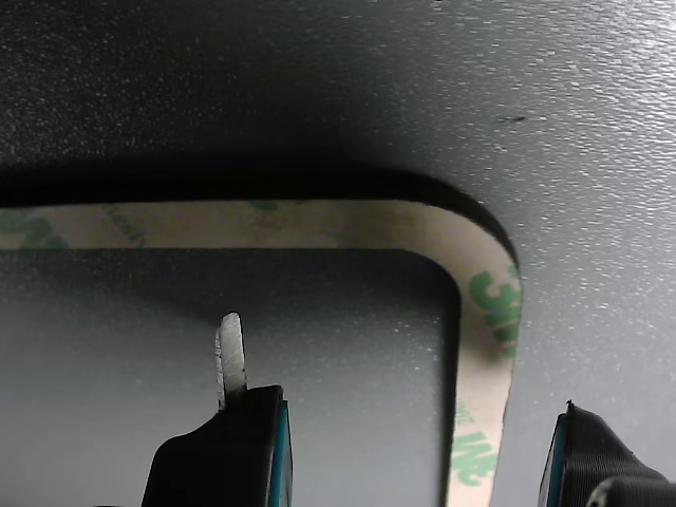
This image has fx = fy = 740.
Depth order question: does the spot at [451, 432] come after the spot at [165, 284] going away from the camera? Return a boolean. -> true
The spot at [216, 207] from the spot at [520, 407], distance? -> 81 mm
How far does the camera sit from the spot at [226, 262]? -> 132 mm
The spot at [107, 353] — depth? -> 153 mm
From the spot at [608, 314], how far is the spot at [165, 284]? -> 86 mm
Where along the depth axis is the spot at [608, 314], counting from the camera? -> 134 mm
